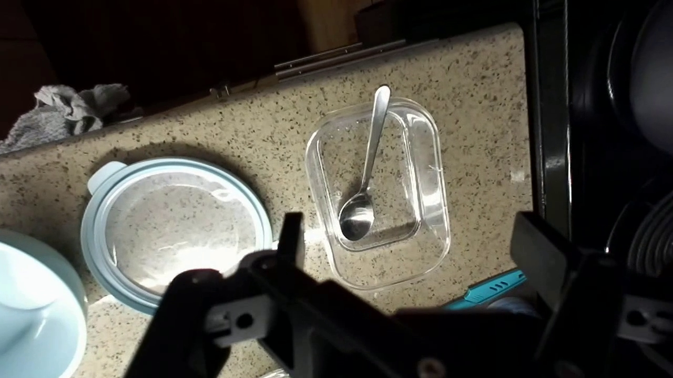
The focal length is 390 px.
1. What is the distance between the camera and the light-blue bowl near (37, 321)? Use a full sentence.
In this image, the depth of the light-blue bowl near (37, 321) is roughly 16.1in.
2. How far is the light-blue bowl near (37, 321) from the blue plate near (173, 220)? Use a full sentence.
The vector from the light-blue bowl near (37, 321) to the blue plate near (173, 220) has a length of 7.1in.
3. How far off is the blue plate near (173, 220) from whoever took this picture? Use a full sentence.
The distance from the camera to the blue plate near (173, 220) is 15.9in.
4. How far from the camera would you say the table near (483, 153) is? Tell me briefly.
The table near (483, 153) is at a depth of 17.3in.
